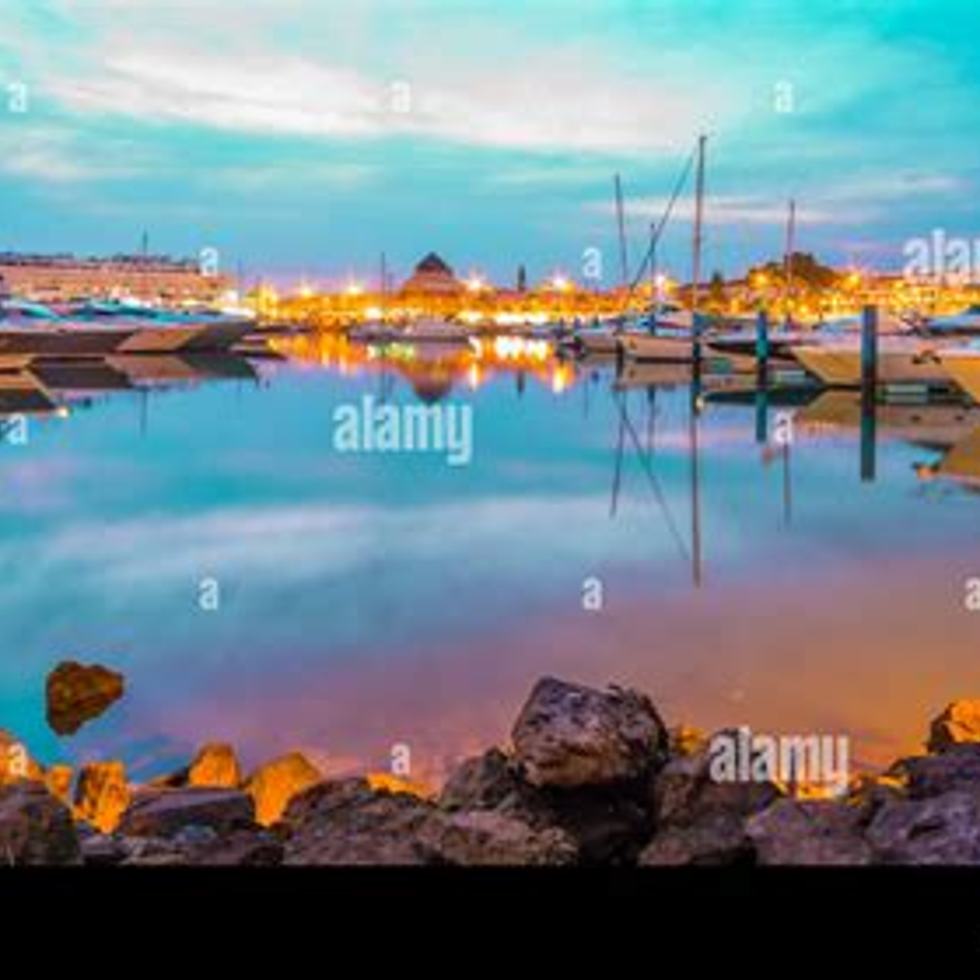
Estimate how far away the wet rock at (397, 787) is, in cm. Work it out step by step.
Endpoints: (365, 779), (429, 790)
True size ≈ 37.3 cm
Size in pixels = √((429 − 365)² + (790 − 779)²) = 65 px
Focal length ≈ 1360 px
Depth = focal length × true size ÷ size in pixels = 1360 × 37.3 ÷ 65 = 780.4 cm
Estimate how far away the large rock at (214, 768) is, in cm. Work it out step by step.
Endpoints: (186, 772), (243, 772)
True size ≈ 33.9 cm
Size in pixels = 243 − 186 = 57 px
Depth = focal length × true size ÷ size in pixels = 1360 × 33.9 ÷ 57 = 808.8 cm
